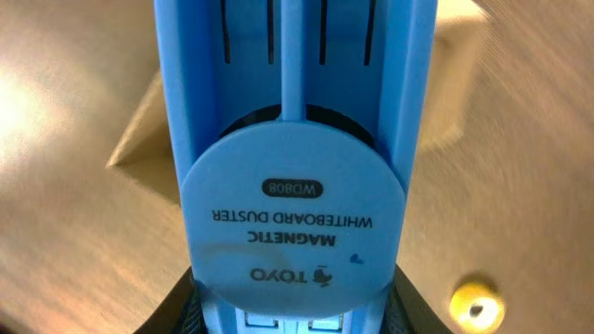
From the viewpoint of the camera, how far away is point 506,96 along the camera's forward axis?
0.331 meters

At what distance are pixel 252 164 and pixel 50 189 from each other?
1.237ft

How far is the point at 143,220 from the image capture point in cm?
34.0

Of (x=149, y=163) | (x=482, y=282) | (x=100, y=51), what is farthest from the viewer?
(x=482, y=282)

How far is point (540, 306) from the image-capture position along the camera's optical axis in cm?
37.0

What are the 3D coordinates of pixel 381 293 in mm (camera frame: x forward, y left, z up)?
(71, -21, -30)

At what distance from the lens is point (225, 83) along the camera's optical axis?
76 millimetres

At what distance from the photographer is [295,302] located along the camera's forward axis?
7.6 centimetres

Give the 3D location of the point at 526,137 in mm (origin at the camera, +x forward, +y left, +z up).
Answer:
(338, -264, 32)

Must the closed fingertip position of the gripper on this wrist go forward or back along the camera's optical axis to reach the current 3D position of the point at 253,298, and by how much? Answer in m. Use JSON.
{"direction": "back", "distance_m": 0.018}

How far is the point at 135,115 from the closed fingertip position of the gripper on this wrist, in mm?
298

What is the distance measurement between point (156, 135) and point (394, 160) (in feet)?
0.928

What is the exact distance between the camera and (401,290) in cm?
7.0

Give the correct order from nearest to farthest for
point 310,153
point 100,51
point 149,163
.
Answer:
point 310,153 → point 149,163 → point 100,51

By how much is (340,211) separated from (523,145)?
37.3 centimetres

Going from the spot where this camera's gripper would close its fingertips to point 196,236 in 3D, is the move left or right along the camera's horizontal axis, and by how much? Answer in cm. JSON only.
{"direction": "left", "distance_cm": 2.3}

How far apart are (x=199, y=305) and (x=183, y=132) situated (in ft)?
0.128

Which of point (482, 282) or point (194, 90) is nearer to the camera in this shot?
point (194, 90)

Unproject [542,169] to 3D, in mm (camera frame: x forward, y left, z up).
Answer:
(344, -287, -4)

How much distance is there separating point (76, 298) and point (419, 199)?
418 millimetres

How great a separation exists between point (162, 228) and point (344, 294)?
31.6 cm

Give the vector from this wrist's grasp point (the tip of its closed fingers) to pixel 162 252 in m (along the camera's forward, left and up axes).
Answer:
(0.252, 0.152, -0.066)

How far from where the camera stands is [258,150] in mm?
63

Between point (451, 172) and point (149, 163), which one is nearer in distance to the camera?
point (149, 163)

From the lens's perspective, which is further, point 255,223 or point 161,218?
point 161,218

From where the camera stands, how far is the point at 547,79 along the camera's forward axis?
32.9 centimetres

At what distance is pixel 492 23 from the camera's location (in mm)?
319
